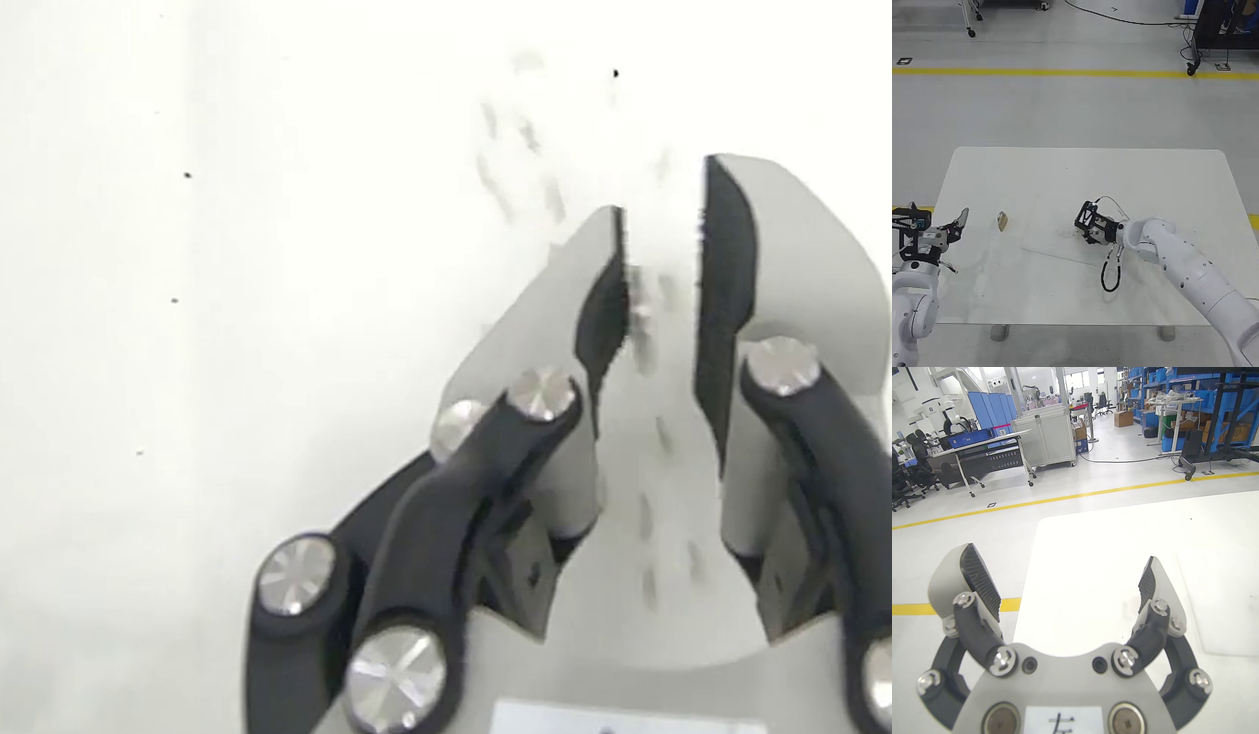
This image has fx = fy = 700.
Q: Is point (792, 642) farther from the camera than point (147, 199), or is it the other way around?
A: point (147, 199)
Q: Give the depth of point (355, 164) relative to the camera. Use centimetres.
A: 16.2
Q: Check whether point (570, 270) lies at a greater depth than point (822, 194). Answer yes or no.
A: no
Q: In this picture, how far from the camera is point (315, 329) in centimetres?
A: 15.9
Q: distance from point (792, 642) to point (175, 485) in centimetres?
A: 12.9
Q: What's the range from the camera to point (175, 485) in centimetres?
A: 16.2
